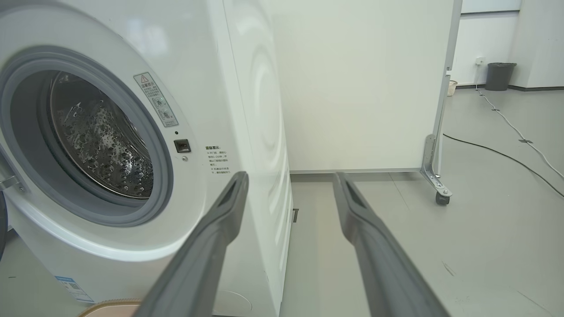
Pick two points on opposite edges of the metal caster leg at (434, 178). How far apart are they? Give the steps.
True span ~ 26.5 cm
Endpoints: (425, 143), (442, 204)
Span in the image = sqrt((442 - 425)**2 + (204 - 143)**2) = 63 px
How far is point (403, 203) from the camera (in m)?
0.884
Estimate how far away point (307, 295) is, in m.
0.595
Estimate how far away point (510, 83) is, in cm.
227.5
